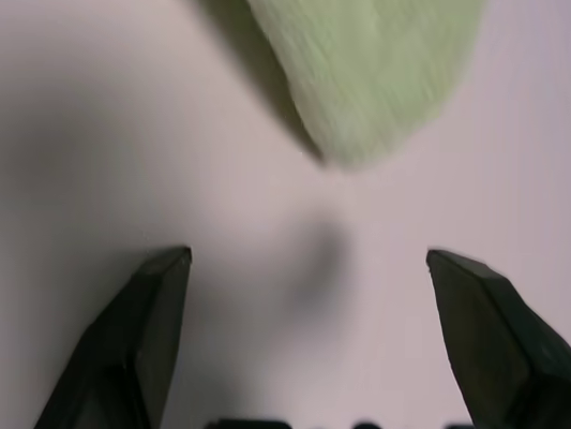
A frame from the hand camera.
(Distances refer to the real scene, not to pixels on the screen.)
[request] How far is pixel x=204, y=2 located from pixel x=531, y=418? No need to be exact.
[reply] My estimate is 0.17 meters.
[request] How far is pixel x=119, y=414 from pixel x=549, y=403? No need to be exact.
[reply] It's about 0.08 meters.
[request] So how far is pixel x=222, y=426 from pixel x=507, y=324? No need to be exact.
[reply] It's about 0.06 meters.
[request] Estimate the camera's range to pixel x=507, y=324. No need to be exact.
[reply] Looks like 0.09 meters.
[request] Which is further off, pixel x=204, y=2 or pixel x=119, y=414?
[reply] pixel x=204, y=2
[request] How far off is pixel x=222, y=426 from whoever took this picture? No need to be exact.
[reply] It's about 0.07 meters away.
